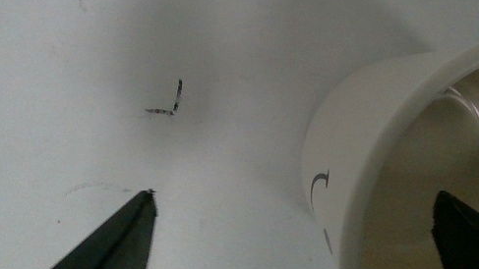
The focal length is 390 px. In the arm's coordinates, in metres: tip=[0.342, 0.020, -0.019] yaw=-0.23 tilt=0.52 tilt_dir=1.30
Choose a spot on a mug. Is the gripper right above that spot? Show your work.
Mug: pixel (369, 159)
Where the gripper would land: (267, 157)
Gap right in the picture ≈ 0.015 m
Gap up in the picture ≈ 0.011 m
Picture right, in the arm's axes = (cos(yaw), sin(yaw)) = (cos(-0.23), sin(-0.23)) = (0.974, -0.228)
Picture up, in the arm's axes = (-sin(yaw), cos(yaw)) = (0.228, 0.974)
Move = gap right × picture right + gap up × picture up = 0.015 × (0.974, -0.228) + 0.011 × (0.228, 0.974) = (0.017, 0.007) m
Target = tip + move = (0.342, 0.020) + (0.017, 0.007) = (0.359, 0.027) m
Length of the move = √(0.017² + 0.007²) = 0.018 m
Lined up (within 0.02 m)? 0.018 < 0.02, so yes
